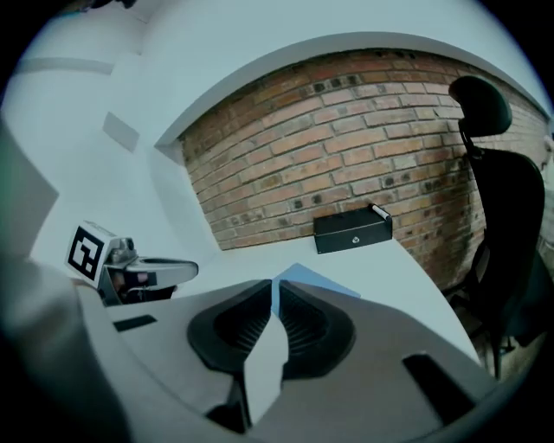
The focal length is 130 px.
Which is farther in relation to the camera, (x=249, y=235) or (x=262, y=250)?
(x=249, y=235)

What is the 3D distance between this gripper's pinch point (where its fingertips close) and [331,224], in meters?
0.371

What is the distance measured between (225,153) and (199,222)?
385 millimetres

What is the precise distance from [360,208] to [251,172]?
461mm

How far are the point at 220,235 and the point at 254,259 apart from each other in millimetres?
291

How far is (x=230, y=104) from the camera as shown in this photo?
17.71 inches

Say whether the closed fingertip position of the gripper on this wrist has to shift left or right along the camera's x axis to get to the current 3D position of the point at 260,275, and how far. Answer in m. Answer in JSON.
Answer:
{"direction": "left", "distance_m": 0.041}

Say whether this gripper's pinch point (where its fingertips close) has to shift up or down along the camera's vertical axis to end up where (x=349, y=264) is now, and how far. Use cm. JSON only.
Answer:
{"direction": "down", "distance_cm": 7.2}

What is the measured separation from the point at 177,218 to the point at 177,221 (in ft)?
0.048

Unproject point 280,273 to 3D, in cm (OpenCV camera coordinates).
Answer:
(1.6, 17.1, 38.3)

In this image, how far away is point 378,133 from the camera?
13.83 inches

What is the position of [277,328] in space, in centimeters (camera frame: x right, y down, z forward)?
(0.3, 22.4, 22.0)

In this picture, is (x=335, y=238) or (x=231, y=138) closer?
(x=335, y=238)

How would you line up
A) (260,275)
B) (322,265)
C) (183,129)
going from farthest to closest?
(183,129) → (260,275) → (322,265)

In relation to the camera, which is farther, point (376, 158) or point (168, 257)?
point (168, 257)

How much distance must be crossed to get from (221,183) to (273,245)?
0.380 m

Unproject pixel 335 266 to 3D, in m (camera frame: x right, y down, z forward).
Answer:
(0.165, 0.133, 0.332)

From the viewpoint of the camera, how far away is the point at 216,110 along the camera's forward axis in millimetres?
472

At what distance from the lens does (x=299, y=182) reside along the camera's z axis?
49.3cm

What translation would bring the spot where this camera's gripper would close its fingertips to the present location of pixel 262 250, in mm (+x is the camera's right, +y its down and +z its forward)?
(-51, 92, 465)

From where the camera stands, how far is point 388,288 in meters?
0.202

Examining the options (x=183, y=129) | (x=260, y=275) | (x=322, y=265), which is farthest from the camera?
(x=183, y=129)

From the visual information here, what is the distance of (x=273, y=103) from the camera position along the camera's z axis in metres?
0.414

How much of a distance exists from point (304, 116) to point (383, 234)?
18.99 inches

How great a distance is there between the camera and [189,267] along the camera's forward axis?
0.524 ft

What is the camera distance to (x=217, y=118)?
1.596ft

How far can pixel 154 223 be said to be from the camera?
0.448 m
